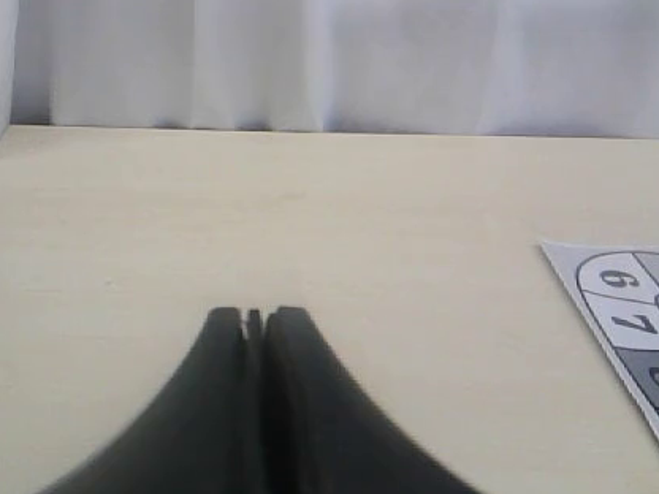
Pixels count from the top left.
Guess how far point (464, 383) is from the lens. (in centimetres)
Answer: 42.2 cm
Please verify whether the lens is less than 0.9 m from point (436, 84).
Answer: yes
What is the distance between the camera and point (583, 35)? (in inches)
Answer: 26.1 in
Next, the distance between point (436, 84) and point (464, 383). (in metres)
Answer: 0.334 m
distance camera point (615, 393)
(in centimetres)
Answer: 41.8 cm
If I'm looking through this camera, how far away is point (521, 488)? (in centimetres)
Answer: 36.4 cm
